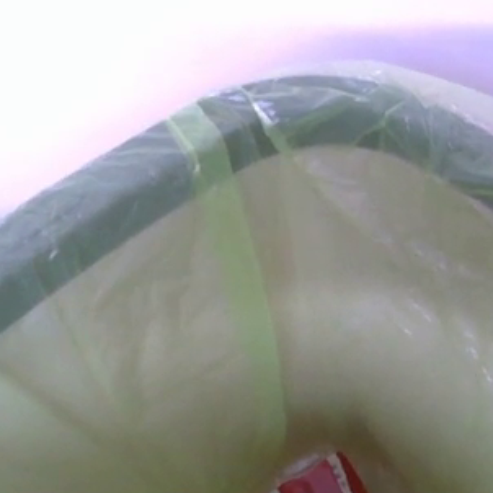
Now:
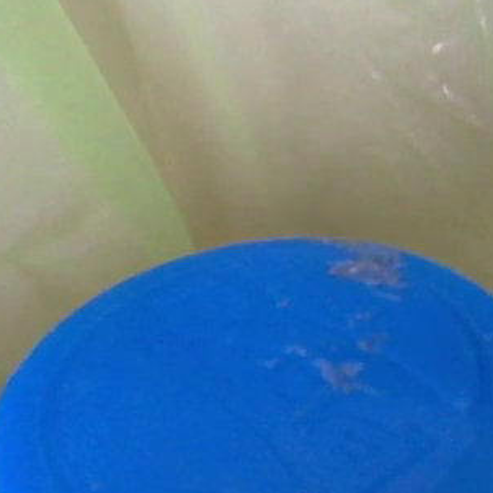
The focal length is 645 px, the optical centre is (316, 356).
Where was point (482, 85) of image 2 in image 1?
[428, 303]
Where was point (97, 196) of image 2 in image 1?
[239, 348]
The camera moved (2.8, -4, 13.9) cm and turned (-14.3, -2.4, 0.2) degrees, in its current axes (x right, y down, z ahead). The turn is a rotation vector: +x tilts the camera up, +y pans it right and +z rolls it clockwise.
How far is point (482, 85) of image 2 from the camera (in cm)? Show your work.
In image 1: (428, 303)
Lens distortion: small
Corrected for the turn = (428, 303) rotated by (14.3, 2.4, -0.2) degrees = (463, 132)
Parallax in y = 132 - 85 = 47 px
Pixels from centre = 132 - 356 = -224 px
Depth = (focal length × move down - pixels from centre × move ahead) / parallax = (645 × (-4) - (-224) × 13.9) / 47 = (-2580 - (-3113.6)) / 47 = 533.6 / 47 = 11.4 cm
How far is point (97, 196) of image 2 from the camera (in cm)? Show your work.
In image 1: (239, 348)
Lens distortion: small
Corrected for the turn = (239, 348) rotated by (14.3, 2.4, -0.2) degrees = (264, 184)
Parallax in x = 264 - 97 = 167 px
Pixels from centre = 264 - 316 = -52 px
Depth = (focal length × move right - pixels from centre × move ahead) / parallax = (645 × 2.8 - (-52) × 13.9) / 167 = (1806 - (-722.8)) / 167 = 2528.8 / 167 = 15.1 cm
